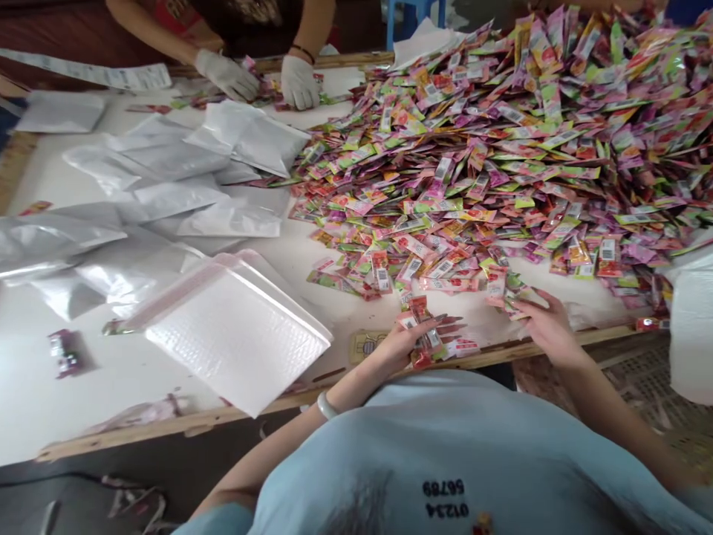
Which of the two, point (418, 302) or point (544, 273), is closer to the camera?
point (418, 302)

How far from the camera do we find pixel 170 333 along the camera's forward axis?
1.451 ft

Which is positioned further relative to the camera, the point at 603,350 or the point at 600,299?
the point at 603,350

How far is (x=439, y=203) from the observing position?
1.409ft

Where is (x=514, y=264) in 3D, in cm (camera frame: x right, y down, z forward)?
(32.6, -0.8, 43.0)

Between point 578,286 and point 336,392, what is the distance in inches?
19.95

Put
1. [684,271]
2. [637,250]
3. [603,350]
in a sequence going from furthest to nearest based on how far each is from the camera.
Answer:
[603,350]
[637,250]
[684,271]

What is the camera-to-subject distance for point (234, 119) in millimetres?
557

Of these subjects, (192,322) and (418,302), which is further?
(192,322)

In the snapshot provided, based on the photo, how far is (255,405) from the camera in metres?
0.38

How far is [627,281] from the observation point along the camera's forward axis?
0.36m

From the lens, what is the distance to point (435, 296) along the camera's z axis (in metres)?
0.45

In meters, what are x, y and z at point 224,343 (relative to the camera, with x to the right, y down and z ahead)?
(-0.191, 0.153, 0.415)

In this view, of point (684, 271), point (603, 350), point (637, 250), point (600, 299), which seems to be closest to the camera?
point (684, 271)

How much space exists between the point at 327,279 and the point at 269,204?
262mm

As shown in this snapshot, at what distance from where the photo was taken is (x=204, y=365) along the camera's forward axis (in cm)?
41.1

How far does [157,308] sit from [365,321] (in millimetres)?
330

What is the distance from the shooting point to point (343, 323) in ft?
1.47

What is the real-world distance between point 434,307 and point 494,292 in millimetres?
120

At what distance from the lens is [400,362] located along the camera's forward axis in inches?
13.15

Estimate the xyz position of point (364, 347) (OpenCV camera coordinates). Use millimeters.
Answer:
(19, 185, 423)

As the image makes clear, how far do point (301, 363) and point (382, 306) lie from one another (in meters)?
0.17

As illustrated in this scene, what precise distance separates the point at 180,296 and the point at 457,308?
1.562ft
